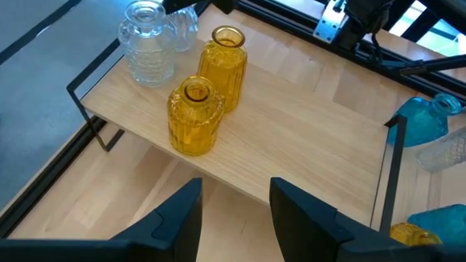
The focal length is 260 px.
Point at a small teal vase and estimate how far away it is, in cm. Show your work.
Pixel: (426, 112)
Edges: (425, 100), (436, 138)
Span in the image = √((436 − 425)² + (138 − 100)²) = 40 px
Real span ≈ 7.6 cm
Distance from the camera = focal length × real span / span in the image = 260 × 7.6 / 40 = 49.4 cm
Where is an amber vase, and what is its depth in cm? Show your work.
Pixel: (222, 67)
Edges: (199, 63), (244, 72)
Span in the image = √((244 − 199)² + (72 − 63)²) = 46 px
Real span ≈ 5.4 cm
Distance from the camera = focal length × real span / span in the image = 260 × 5.4 / 46 = 30.5 cm
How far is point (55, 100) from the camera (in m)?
1.451
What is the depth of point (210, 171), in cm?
32.6
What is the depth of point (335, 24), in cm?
67.9
